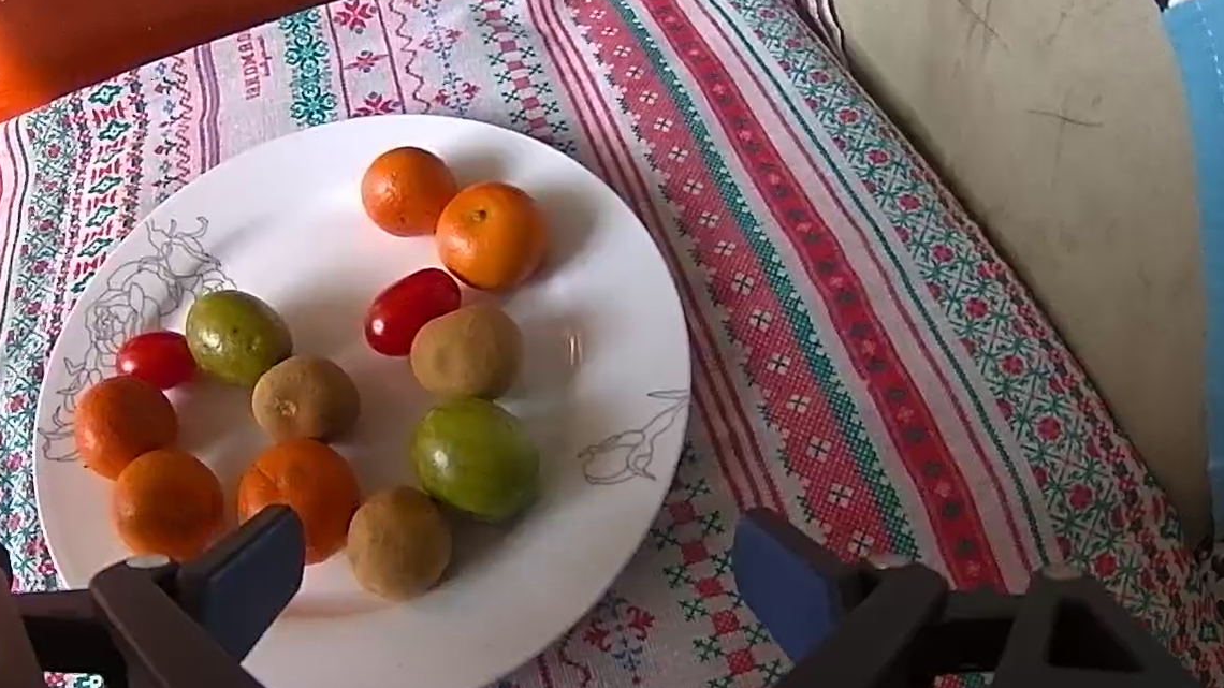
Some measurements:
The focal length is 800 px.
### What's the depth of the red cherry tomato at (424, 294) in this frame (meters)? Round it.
0.23m

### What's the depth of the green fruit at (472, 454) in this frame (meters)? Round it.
0.19m

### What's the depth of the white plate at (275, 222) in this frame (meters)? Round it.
0.27m

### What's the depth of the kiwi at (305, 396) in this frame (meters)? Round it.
0.20m

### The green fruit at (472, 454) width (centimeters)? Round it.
3cm

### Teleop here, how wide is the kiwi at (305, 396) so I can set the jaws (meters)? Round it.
0.02m

